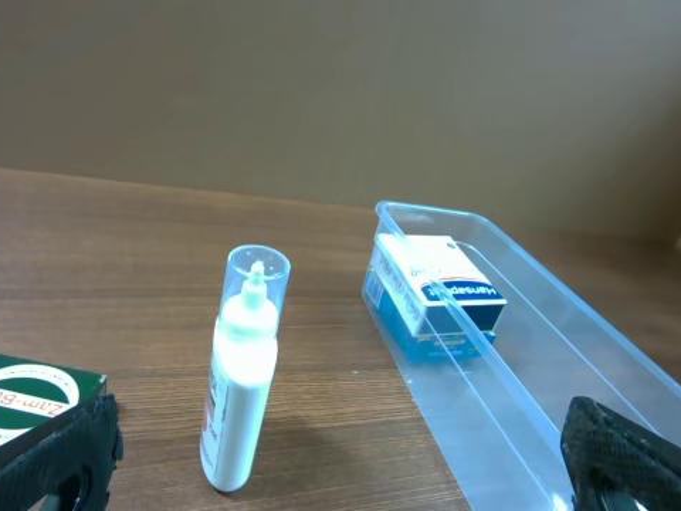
Question: Which of the blue box at (436, 290) or the bottle at (241, 376) is the shorter distance from the camera?
Answer: The bottle.

Question: How far is the surface at (405, 178) from where the picture was taken, in centimetres?
Answer: 67.9 cm.

Question: Depth reading at the surface at (366, 141), in centimetres?
Answer: 62.9 cm.

Question: How far away does the surface at (373, 399) sit from the point where this was shot, in centimetres?
Answer: 35.4 cm.

